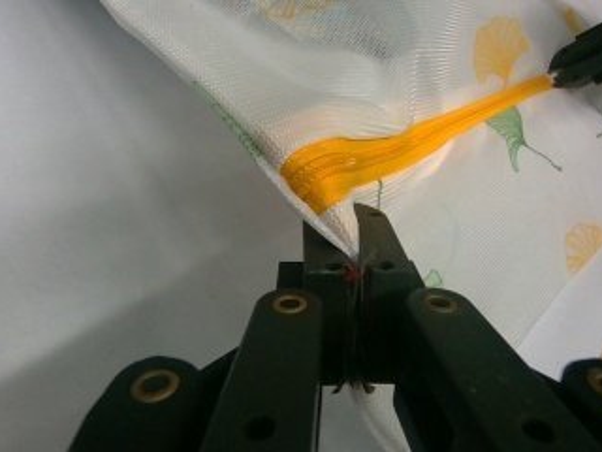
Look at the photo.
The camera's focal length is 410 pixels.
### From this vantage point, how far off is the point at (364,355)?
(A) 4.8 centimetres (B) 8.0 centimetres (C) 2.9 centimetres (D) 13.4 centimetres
(B)

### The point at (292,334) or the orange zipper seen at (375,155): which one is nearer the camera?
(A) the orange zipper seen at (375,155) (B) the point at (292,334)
(B)

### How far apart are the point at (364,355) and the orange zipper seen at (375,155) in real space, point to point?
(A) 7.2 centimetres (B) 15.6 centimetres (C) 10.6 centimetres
(C)

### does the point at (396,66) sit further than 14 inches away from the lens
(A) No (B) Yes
(A)

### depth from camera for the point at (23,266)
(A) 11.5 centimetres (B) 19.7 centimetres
(A)

